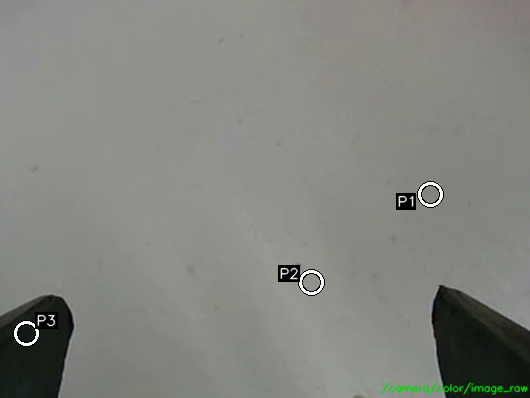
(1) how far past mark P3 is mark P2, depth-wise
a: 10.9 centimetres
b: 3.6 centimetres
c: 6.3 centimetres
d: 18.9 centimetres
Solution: d
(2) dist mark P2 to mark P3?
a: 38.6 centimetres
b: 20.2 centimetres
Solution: b
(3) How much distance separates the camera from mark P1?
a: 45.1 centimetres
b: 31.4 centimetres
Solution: b
